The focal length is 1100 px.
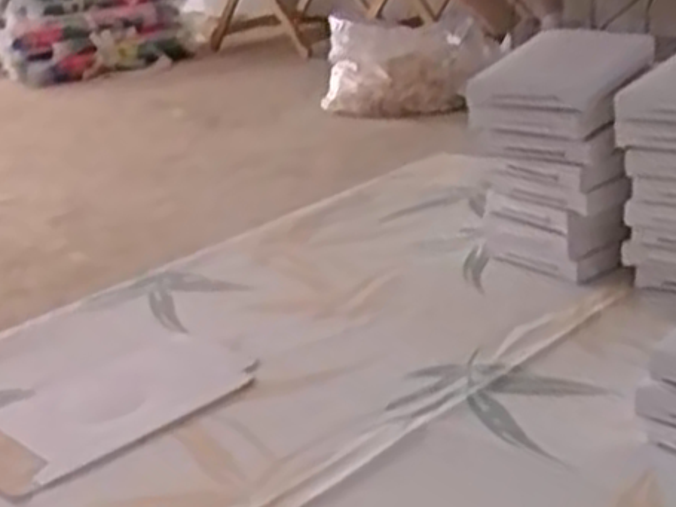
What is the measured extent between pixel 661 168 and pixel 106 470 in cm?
38.7

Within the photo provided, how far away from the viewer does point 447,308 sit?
78.4 cm

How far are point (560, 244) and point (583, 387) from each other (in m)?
0.176

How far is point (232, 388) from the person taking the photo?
0.678 metres

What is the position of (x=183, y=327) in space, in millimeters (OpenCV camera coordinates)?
(-109, 52, 771)

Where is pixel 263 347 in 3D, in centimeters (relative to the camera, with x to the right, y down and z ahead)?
(-5.0, 6.3, 73.5)

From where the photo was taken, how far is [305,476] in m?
0.574

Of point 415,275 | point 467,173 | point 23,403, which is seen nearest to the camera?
point 23,403

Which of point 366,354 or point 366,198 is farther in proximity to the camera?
point 366,198

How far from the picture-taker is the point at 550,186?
76.0cm

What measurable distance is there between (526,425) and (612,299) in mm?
178

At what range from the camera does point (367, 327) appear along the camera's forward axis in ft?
2.462

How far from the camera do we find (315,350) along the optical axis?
727 millimetres

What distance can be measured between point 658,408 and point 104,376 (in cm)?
34.8

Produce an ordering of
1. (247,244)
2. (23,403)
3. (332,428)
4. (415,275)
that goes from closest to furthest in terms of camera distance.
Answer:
(332,428)
(23,403)
(415,275)
(247,244)

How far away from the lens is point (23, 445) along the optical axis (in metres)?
0.634

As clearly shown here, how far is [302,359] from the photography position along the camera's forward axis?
713 mm

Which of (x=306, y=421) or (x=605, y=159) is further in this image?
(x=605, y=159)

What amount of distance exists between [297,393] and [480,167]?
42.2cm

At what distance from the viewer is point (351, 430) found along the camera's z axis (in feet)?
2.019

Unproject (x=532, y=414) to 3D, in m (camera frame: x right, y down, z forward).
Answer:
(0.108, 0.089, 0.613)

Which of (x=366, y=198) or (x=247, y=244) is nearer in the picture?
(x=247, y=244)

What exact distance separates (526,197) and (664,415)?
0.862ft
